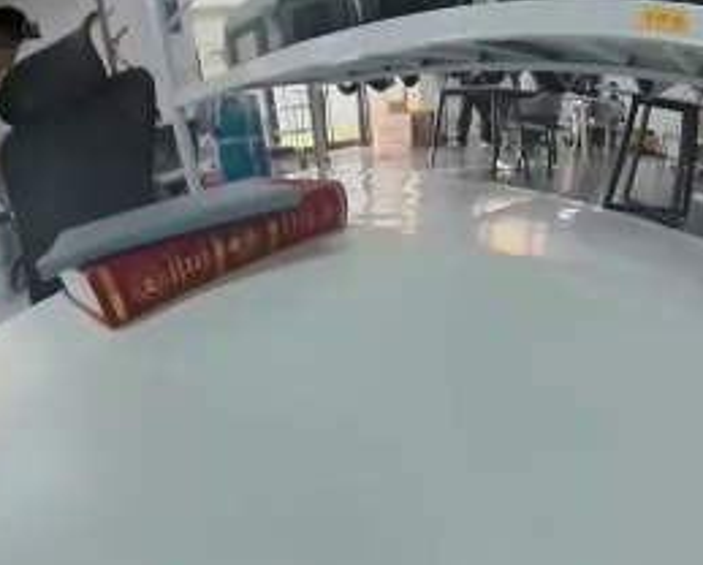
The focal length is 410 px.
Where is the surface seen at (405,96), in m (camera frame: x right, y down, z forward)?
(0.589, -2.132, 4.831)

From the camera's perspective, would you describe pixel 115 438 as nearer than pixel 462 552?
No

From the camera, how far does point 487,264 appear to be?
0.374m

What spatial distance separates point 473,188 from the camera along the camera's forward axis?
1454 mm

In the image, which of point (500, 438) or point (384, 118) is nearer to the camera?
point (500, 438)

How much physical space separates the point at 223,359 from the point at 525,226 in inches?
38.62

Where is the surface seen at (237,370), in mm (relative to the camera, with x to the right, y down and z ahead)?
(-71, 52, 249)

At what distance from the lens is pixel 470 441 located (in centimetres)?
17.8

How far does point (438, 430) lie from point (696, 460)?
0.134 meters

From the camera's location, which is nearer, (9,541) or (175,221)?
(9,541)

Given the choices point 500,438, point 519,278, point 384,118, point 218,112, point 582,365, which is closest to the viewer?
point 500,438

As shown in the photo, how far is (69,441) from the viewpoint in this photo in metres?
0.203

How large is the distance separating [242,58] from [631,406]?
1.553 meters

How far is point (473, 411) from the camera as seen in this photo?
0.646 ft

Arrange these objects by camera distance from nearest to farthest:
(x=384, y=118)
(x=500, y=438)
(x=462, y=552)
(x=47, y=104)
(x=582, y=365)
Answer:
(x=462, y=552) < (x=500, y=438) < (x=582, y=365) < (x=47, y=104) < (x=384, y=118)

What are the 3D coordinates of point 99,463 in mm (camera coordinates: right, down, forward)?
(-136, 86, 184)

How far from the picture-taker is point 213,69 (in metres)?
4.774

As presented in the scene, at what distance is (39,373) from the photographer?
11.26 inches

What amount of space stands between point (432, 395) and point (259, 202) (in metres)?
0.253

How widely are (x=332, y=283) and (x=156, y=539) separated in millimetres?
249

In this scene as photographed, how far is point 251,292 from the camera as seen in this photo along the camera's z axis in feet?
1.171

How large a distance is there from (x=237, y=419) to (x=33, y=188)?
3.272 feet

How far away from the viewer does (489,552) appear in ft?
0.404
